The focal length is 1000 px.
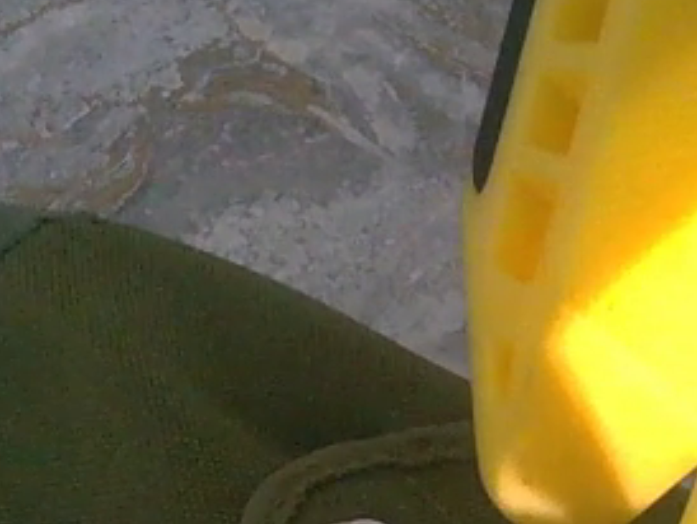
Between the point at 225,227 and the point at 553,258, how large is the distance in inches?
4.87

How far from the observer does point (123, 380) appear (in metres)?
0.144

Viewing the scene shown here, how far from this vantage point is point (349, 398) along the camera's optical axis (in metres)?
0.141

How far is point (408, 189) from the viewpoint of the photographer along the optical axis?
0.217 metres

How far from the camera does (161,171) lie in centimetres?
21.7

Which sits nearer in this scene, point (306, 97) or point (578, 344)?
point (578, 344)

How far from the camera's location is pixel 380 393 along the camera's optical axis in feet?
0.469

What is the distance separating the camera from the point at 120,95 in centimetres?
22.8

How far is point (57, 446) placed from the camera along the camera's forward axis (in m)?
0.141

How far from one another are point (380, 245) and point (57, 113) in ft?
0.240

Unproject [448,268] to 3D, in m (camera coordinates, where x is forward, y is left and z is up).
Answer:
(0.206, -0.021, -0.001)

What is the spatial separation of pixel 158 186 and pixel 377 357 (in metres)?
0.083

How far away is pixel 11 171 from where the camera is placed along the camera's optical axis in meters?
0.216

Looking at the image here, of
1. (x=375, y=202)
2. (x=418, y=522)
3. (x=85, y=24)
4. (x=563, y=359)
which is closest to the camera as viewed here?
(x=563, y=359)

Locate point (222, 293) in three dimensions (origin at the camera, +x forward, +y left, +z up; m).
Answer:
(0.154, 0.018, -0.005)

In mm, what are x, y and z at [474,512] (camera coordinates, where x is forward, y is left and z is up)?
(128, -16, -33)

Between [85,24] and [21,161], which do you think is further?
[85,24]

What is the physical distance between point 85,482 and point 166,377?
0.017 m

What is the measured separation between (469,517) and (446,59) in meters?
0.137

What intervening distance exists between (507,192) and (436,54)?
0.141 metres

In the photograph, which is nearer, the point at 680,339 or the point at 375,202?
the point at 680,339

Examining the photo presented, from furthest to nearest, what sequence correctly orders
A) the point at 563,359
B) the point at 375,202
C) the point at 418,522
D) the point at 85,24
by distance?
the point at 85,24, the point at 375,202, the point at 418,522, the point at 563,359

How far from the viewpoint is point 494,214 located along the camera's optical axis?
104 millimetres
